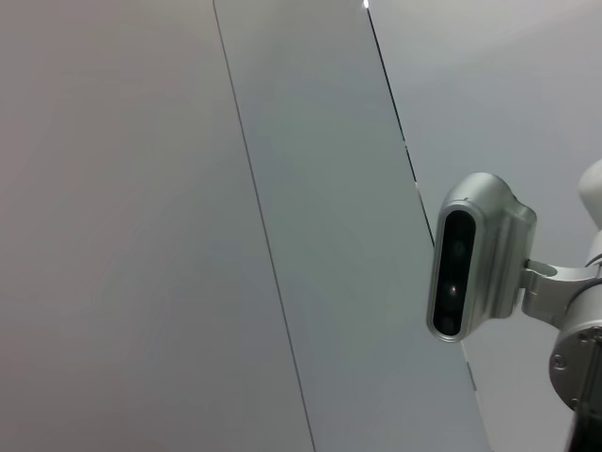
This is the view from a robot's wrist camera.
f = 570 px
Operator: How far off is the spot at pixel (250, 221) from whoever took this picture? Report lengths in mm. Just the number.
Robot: 625
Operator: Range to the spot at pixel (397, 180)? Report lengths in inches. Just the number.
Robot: 35.5
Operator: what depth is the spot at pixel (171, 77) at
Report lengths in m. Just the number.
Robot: 0.600
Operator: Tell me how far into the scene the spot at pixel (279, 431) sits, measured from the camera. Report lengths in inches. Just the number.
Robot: 22.3
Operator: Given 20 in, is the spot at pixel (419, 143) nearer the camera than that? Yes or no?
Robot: no
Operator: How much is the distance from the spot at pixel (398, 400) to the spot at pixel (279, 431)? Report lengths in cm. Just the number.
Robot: 22.3
